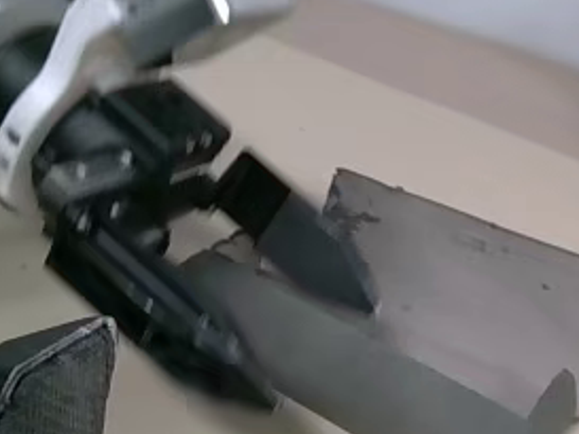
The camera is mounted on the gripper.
Distance of pixel x=308, y=269 from camera < 20 cm? True or false?
Answer: False
Distance of pixel x=3, y=413 from camera < 16 cm? True or false?
Answer: True
Distance of pixel x=297, y=348 from camera < 20 cm? True or false?
Answer: False
Distance of pixel x=24, y=189 from camera < 20 cm? True or false?
Answer: False
